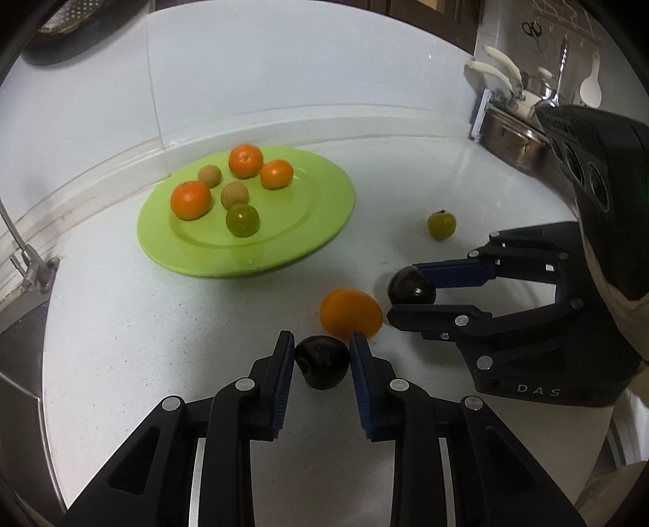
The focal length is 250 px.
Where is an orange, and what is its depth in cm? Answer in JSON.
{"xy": [348, 310], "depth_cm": 13.4}
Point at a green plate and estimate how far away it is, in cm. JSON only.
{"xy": [303, 215], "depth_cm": 22.4}
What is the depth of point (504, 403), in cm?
12.5
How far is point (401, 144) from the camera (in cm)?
39.6
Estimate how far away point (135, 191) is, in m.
0.258
